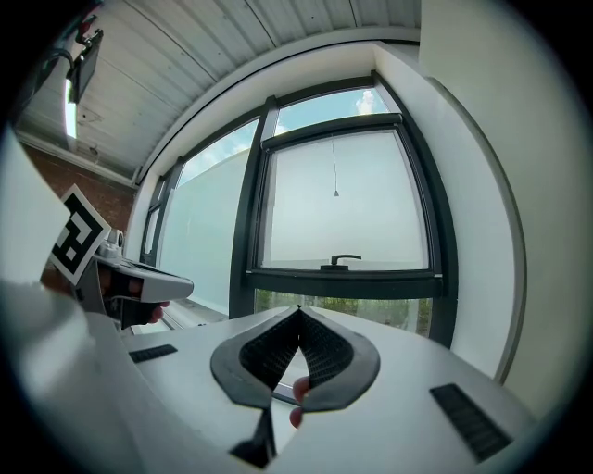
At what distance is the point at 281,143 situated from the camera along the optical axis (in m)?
0.77

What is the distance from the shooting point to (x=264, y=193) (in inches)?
30.52

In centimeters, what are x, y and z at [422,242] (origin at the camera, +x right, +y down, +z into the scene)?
(51.9, 2.1, 47.8)

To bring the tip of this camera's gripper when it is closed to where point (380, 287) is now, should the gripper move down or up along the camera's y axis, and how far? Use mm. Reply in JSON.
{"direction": "down", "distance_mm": 134}

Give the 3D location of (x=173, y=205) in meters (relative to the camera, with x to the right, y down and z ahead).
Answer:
(-1.553, -0.388, 1.372)

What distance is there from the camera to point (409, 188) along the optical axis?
0.54 metres

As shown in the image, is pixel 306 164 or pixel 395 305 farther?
pixel 306 164

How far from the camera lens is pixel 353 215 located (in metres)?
0.62

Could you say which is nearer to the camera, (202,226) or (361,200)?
(361,200)

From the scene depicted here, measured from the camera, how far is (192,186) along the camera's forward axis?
123.8 centimetres

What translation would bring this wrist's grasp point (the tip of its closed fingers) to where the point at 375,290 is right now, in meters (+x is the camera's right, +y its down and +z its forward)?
(0.294, 0.145, 0.360)

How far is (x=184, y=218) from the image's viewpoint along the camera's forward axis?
1.17 metres

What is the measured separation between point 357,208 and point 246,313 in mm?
762

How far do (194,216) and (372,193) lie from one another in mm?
1398

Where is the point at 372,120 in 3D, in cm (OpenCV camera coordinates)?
(39.3, -62.8, 57.2)

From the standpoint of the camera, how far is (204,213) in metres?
1.03

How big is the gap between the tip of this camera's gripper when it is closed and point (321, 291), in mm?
472

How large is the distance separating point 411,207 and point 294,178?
627mm

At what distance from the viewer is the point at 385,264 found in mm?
529

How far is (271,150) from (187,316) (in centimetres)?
145.8

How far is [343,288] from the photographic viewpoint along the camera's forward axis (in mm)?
510

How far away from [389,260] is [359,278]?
0.17 meters

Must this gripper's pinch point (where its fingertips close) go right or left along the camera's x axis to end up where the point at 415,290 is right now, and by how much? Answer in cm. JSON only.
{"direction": "right", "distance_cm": 44.0}

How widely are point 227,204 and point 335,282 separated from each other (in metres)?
0.87

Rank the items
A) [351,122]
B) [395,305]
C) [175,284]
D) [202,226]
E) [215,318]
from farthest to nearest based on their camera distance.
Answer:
1. [202,226]
2. [215,318]
3. [351,122]
4. [395,305]
5. [175,284]

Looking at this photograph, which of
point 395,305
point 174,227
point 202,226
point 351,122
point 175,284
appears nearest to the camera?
point 175,284

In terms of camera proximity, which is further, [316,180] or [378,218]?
[316,180]
